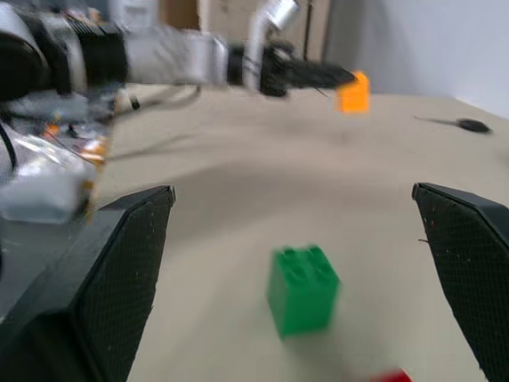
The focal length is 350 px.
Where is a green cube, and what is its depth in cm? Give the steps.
Position in the image: (303, 280)
Opposite edges: (294, 249), (312, 331)
Span in the image = √((312 − 294)² + (331 − 249)²) = 84 px
Physical span ≈ 4.8 cm
Depth = focal length × physical span / span in the image = 350 × 4.8 / 84 = 20.0 cm
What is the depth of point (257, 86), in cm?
38.6
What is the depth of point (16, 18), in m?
0.264
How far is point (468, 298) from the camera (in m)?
0.077
